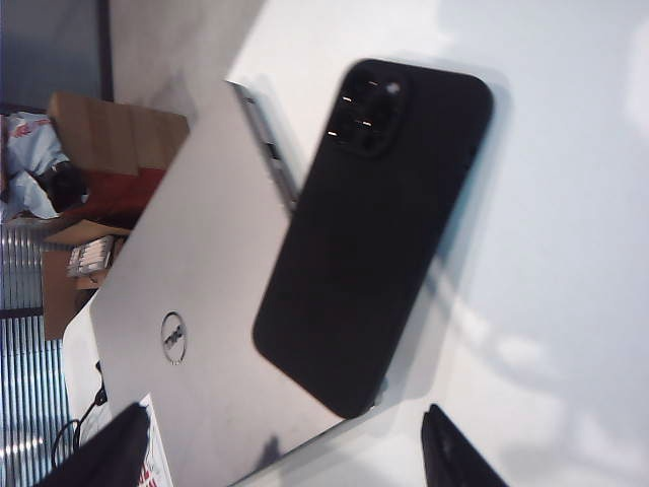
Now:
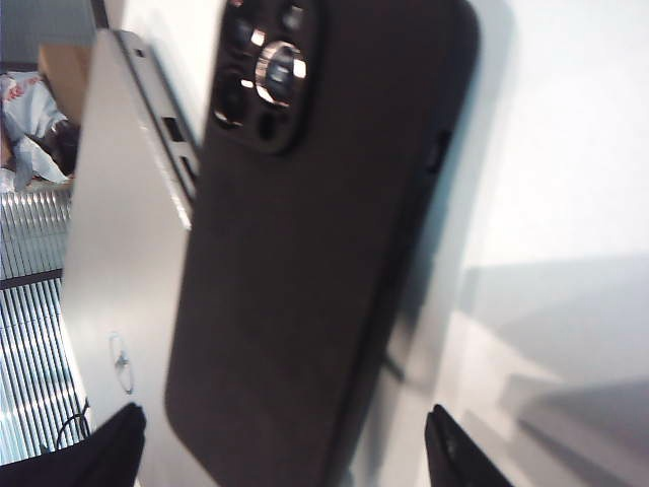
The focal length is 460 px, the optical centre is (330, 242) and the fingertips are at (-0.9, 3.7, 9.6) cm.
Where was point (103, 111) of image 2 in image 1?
[213, 136]
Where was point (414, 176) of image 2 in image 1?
[457, 168]
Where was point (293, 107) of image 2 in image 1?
[388, 132]
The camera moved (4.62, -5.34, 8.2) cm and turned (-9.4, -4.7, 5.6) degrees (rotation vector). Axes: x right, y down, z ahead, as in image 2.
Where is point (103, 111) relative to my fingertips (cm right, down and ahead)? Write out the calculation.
Match in image 1: (213, 136)
Lens distortion: small
With the camera's turn undone = (213, 136) rotated by (9.4, 4.7, -5.6) degrees = (234, 66)
Parallax in x = 234 - 103 = 131 px
Pixels from centre = 234 - 330 = -96 px
Depth = (focal length * move right - pixels from centre * move ahead) / parallax = (460 * 4.62 - (-96) * 8.2) / 131 = (2125.2 - (-787.2)) / 131 = 2912.4 / 131 = 22.2 cm
Right of the camera = (x - centre x) * depth / focal length = (103 - 330) * 22.2 / 460 = -11.0 cm
Down from the camera = (y - centre y) * depth / focal length = (111 - 242) * 22.2 / 460 = -6.3 cm
Offset = (right, down, depth) - fingertips = (-11.0, -6.3, 22.2) - (-0.9, 3.7, 9.6) = (-10.1, -10.0, 12.6) cm
Would closing now pinch that exact spot? no
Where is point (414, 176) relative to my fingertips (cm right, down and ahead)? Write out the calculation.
Match in image 1: (457, 168)
Lens distortion: small
With the camera's turn undone = (457, 168) rotated by (9.4, 4.7, -5.6) degrees = (493, 70)
Parallax in y = 70 - 176 = -106 px
Pixels from centre = 70 - 242 = -172 px
Depth = (focal length * move down - pixels from centre * move ahead) / parallax = (460 * (-5.34) - (-172) * 8.2) / (-106) = (-2456.4 - (-1410.4)) / (-106) = -1046 / (-106) = 9.9 cm
Right of the camera = (x - centre x) * depth / focal length = (414 - 330) * 9.9 / 460 = 1.8 cm
Down from the camera = (y - centre y) * depth / focal length = (176 - 242) * 9.9 / 460 = -1.4 cm
Offset = (right, down, depth) - fingertips = (1.8, -1.4, 9.9) - (-0.9, 3.7, 9.6) = (2.7, -5.1, 0.3) cm
Would closing now pinch that exact spot? no
